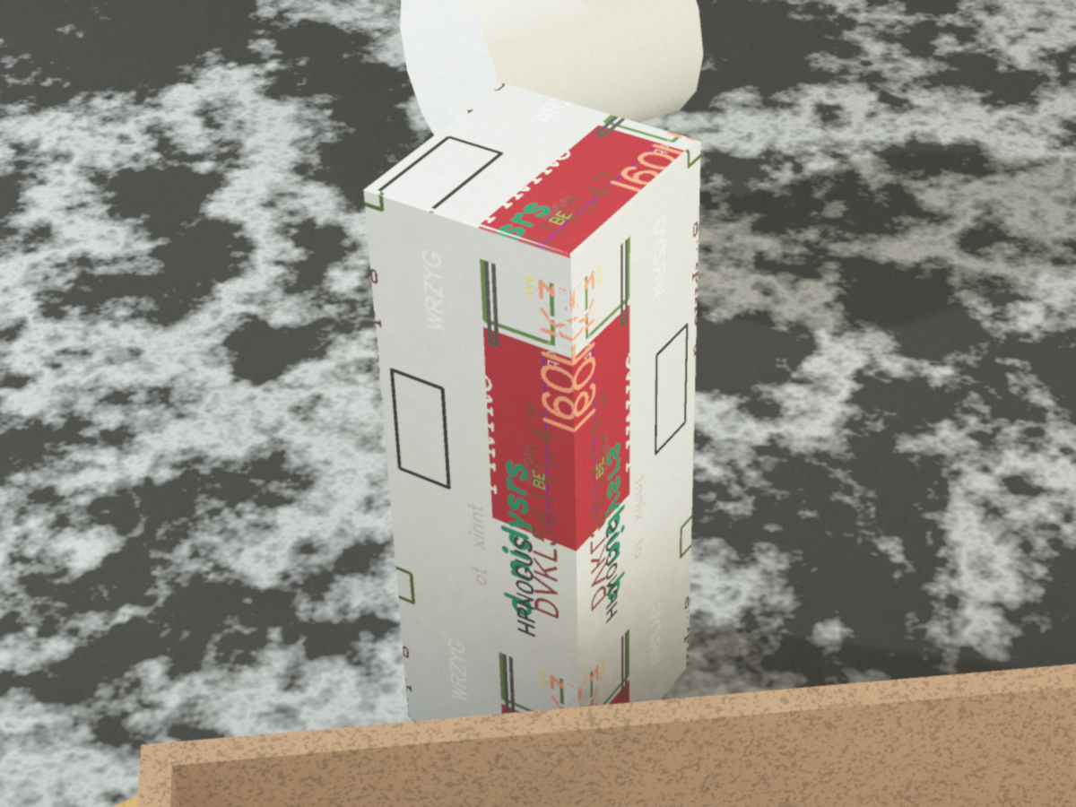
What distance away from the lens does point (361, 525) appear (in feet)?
2.648

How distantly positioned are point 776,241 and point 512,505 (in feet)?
1.142

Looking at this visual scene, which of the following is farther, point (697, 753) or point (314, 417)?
point (314, 417)

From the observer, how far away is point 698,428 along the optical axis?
2.785ft

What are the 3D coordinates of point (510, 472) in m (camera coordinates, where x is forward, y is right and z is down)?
(0.631, -0.008, 0.020)

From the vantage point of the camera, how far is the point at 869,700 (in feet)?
1.842

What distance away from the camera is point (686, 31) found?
34.29 inches

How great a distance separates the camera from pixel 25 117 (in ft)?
3.464

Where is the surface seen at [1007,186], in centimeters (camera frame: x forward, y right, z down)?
(98.4, 21.2, -9.8)

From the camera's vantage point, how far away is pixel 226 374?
2.902 feet

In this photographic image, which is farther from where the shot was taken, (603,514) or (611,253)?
(603,514)

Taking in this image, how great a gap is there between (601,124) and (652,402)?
84mm

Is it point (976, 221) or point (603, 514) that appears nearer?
point (603, 514)

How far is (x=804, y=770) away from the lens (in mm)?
573

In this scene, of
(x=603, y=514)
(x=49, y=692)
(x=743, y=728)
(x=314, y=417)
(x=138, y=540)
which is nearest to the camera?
(x=743, y=728)

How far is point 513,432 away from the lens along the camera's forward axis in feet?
2.039

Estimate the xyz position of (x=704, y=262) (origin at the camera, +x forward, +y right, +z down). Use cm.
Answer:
(94.1, 7.2, -6.1)

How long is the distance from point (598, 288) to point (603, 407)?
42 millimetres

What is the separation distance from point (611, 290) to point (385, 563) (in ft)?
0.734

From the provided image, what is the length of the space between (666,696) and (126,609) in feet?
0.641

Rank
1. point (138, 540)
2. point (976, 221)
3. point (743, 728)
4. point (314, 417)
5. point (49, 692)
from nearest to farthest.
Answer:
1. point (743, 728)
2. point (49, 692)
3. point (138, 540)
4. point (314, 417)
5. point (976, 221)

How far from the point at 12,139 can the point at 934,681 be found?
623 mm

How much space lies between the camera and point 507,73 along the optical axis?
2.748 ft
